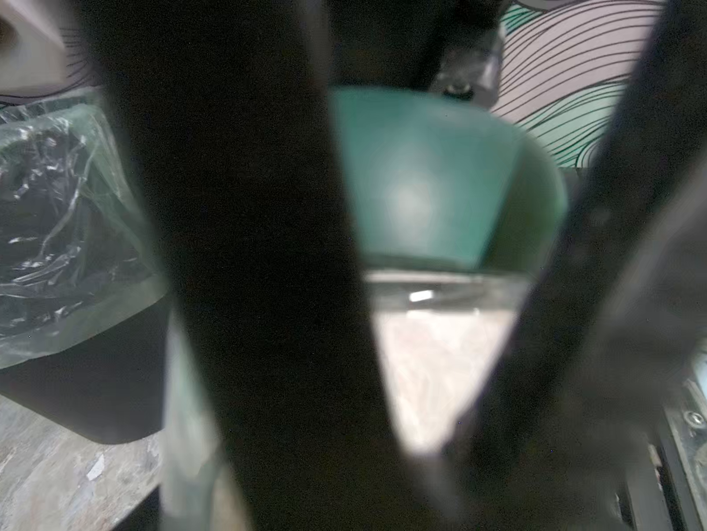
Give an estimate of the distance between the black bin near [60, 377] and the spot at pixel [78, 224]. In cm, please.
Around 12 centimeters

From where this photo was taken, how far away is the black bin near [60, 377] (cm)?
Around 23 centimeters

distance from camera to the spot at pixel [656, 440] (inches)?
Around 9 inches

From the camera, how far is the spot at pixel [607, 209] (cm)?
Around 4 centimeters

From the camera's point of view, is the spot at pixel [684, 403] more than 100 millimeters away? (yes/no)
Yes

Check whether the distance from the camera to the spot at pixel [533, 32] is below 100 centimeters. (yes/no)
Yes

